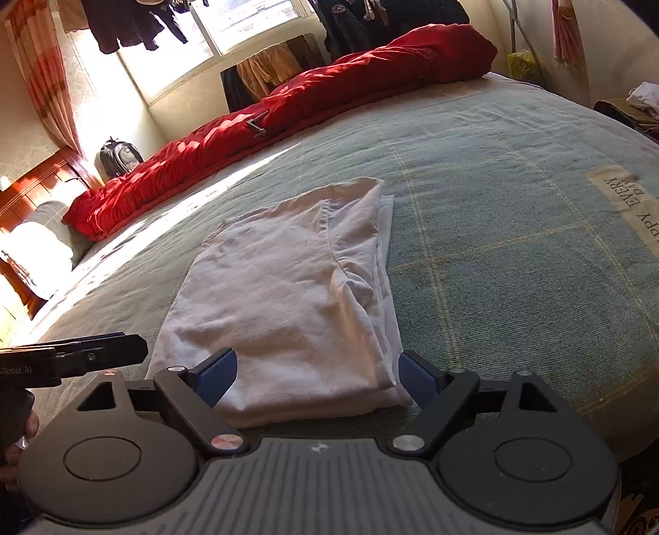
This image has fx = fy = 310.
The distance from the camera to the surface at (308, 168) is 0.509 m.
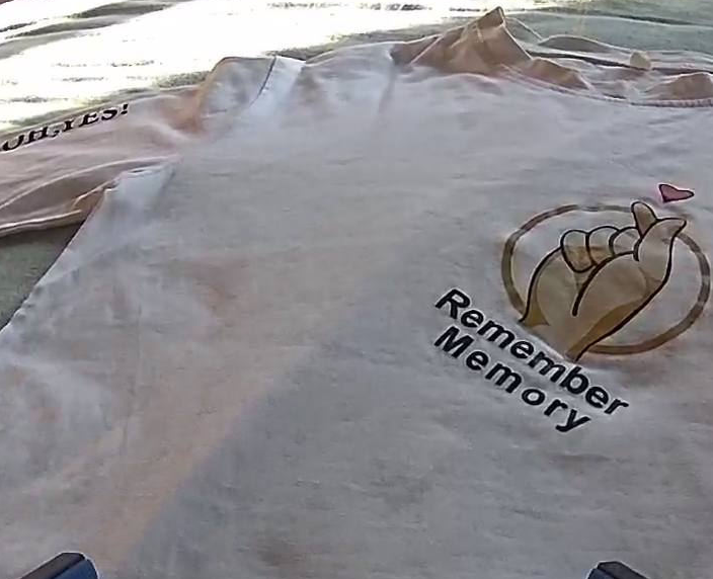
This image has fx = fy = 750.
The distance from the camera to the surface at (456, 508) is 0.208 m.
